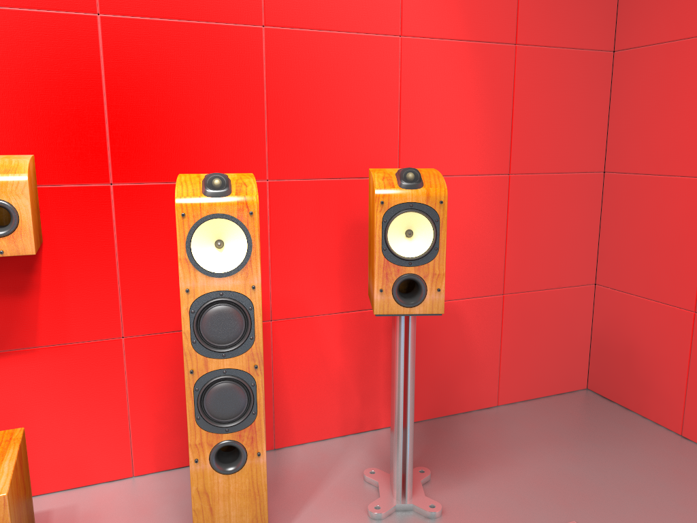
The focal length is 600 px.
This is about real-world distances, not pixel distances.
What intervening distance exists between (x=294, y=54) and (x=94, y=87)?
0.64 metres

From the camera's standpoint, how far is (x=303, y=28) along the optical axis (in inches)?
79.5

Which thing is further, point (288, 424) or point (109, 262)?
point (288, 424)

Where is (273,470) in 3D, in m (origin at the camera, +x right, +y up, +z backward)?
(-0.26, -0.73, -2.11)

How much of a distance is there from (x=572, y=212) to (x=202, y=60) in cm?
163

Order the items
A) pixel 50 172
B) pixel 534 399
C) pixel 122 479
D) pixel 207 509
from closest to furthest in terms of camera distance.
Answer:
pixel 207 509 → pixel 50 172 → pixel 122 479 → pixel 534 399

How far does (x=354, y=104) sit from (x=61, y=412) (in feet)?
4.66

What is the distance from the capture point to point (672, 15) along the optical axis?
226 cm

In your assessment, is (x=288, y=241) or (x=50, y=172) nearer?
(x=50, y=172)

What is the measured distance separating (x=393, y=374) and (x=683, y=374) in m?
1.25

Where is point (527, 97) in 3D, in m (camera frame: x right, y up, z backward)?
(0.71, 0.65, -2.40)

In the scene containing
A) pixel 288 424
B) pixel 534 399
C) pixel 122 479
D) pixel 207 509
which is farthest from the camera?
pixel 534 399

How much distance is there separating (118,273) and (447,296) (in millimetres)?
1244

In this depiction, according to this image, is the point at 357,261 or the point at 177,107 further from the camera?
the point at 357,261

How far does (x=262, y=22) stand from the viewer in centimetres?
197

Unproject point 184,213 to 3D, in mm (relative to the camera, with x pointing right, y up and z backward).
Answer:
(-401, 118, -1479)

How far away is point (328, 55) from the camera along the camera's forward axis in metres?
2.07

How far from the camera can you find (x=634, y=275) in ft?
8.25

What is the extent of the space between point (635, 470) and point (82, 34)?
90.4 inches

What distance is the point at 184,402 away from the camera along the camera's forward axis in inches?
82.4

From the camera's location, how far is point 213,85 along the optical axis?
1.94m

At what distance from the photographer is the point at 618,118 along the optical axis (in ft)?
8.30

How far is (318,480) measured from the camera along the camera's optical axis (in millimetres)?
2055
